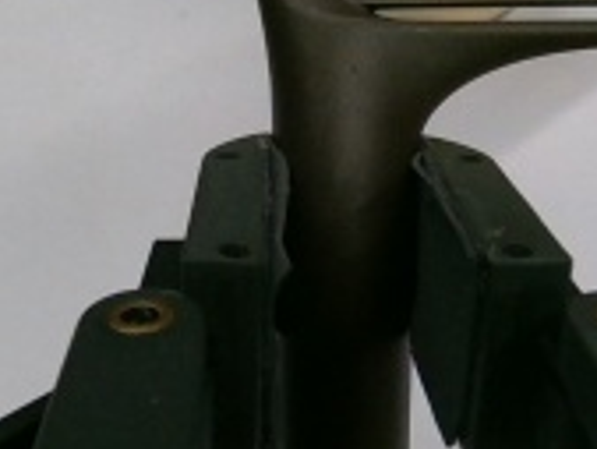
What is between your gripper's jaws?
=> A dark, smooth, rounded post that flares out at the top is between them.
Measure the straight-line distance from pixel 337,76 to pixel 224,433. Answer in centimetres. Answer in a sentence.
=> A straight line from pixel 337,76 to pixel 224,433 would be 4.7 centimetres long.
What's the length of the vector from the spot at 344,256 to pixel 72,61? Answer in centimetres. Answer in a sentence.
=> Between the spot at 344,256 and pixel 72,61, the distance is 22.2 centimetres.
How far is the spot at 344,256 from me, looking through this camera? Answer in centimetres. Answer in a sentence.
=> The picture puts the spot at 344,256 at a depth of 10.0 centimetres.
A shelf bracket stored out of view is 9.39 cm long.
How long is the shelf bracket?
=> 9.39 cm
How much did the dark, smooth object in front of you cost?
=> I can't tell from the photo.
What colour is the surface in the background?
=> It is a pale greyish white.
